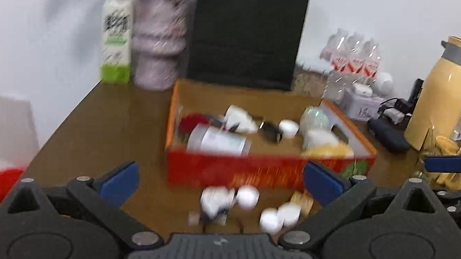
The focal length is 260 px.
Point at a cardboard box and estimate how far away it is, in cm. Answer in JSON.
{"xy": [271, 164], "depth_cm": 33.1}
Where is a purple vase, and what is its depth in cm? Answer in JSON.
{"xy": [159, 11], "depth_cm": 53.1}
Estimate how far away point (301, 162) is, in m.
0.335
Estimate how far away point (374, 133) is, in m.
0.574
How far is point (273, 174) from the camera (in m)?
0.340
